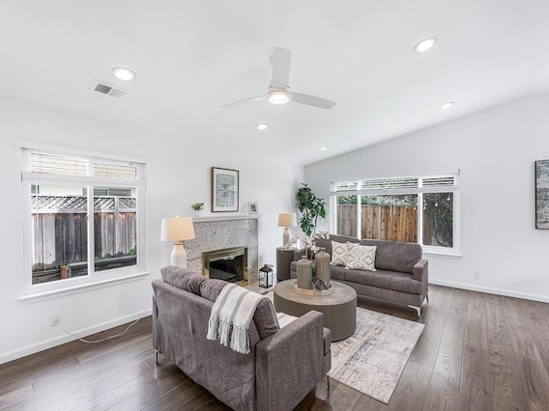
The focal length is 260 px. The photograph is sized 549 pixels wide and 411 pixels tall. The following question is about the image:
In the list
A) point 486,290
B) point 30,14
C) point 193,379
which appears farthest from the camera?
point 486,290

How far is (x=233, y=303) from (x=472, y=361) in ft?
8.01

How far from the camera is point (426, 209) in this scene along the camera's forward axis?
5070mm

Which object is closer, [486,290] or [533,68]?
[533,68]

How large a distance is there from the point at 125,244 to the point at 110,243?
0.17m

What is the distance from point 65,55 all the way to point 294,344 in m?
2.65

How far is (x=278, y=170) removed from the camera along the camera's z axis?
18.8 feet

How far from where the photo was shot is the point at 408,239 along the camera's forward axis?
527 cm

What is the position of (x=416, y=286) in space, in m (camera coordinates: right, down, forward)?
(1.85, 1.06, 3.52)

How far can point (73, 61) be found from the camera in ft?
6.44

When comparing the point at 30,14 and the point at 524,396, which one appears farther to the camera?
the point at 524,396

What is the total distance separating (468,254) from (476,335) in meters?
1.98

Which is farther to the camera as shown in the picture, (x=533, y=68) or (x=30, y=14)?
(x=533, y=68)

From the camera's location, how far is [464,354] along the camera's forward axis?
266 centimetres

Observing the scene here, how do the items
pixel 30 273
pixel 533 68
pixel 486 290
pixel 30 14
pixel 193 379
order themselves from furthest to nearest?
pixel 486 290 > pixel 533 68 > pixel 30 273 > pixel 193 379 > pixel 30 14

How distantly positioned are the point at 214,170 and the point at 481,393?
3.94 m

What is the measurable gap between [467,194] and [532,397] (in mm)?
3299

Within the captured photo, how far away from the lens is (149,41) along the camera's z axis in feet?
6.10

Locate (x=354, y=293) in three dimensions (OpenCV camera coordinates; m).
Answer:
(0.92, 1.03, 3.09)

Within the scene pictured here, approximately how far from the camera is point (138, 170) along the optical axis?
335cm

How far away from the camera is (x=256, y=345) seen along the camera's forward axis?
1.61 m

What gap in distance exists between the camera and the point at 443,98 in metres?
3.69

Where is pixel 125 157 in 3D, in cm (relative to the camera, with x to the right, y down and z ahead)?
(-185, -59, 317)
